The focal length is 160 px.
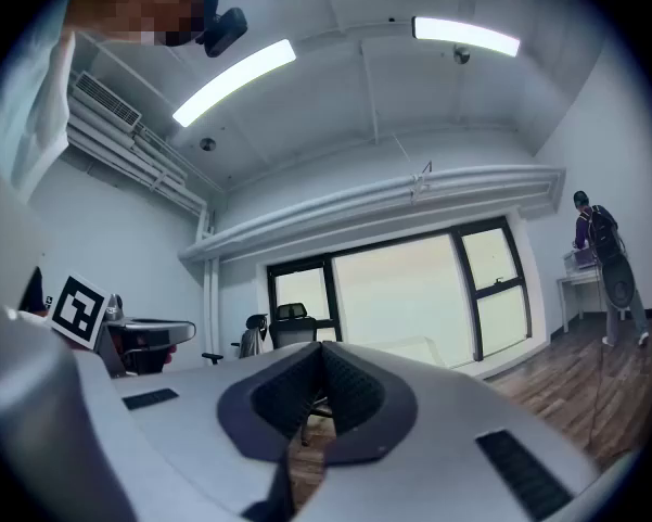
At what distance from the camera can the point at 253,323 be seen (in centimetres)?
157.2

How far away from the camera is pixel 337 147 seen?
2071mm

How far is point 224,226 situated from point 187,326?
2716 millimetres

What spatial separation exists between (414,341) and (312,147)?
2.951 meters

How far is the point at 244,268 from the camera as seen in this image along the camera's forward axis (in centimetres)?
222.7

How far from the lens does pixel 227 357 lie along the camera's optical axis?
77.26 inches

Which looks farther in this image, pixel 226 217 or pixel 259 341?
pixel 226 217

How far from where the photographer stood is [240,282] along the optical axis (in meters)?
2.195

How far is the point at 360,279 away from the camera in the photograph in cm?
207.1

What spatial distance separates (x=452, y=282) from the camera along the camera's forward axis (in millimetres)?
1732

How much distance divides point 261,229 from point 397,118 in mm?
2310

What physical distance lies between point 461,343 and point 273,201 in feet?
10.071

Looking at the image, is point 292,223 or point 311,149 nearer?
point 292,223

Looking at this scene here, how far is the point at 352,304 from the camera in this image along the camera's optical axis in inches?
80.10

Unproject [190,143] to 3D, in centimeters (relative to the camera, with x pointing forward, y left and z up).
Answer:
(161.1, 192.0, 168.9)

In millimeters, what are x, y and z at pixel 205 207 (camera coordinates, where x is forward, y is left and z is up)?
(2081, 1827, 817)

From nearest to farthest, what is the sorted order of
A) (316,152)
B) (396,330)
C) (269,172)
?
1. (396,330)
2. (316,152)
3. (269,172)

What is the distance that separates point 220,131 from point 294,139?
1.032 m

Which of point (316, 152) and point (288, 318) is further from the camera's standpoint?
point (316, 152)

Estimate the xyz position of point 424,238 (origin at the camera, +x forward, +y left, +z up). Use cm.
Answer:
(191.1, -126.1, 29.1)

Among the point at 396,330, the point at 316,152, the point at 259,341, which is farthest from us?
the point at 316,152

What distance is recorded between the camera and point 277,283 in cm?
238.1

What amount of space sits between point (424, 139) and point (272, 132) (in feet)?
6.747
